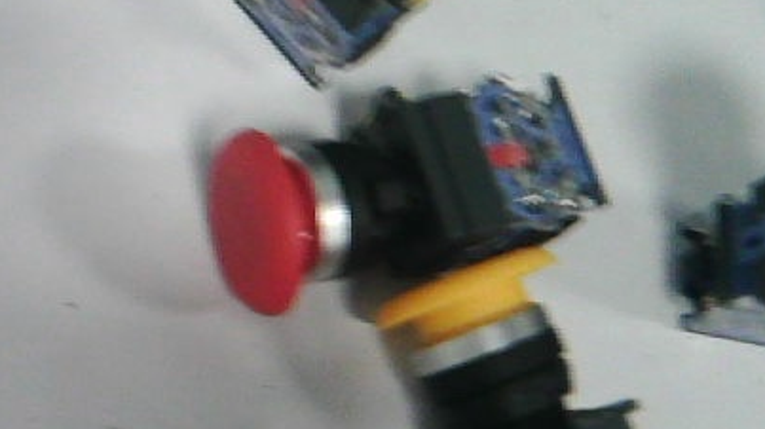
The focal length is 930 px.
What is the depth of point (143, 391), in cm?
18.8
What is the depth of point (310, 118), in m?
0.209
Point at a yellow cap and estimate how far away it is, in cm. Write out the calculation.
Position in the image: (485, 293)
Endpoints: (458, 270), (479, 325)
Span in pixels = √((479 − 458)² + (325 − 270)²) = 59 px
Actual span ≈ 1.1 cm
Distance from the camera = focal length × actual span ÷ span in pixels = 930 × 1.1 ÷ 59 = 17.3 cm
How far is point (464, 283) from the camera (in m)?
0.172
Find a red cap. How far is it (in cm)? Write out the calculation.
Position in the image: (261, 194)
Endpoints: (255, 132), (270, 314)
Span in pixels = √((270 − 255)² + (314 − 132)²) = 183 px
Actual span ≈ 3.3 cm
Distance from the camera = focal length × actual span ÷ span in pixels = 930 × 3.3 ÷ 183 = 16.8 cm
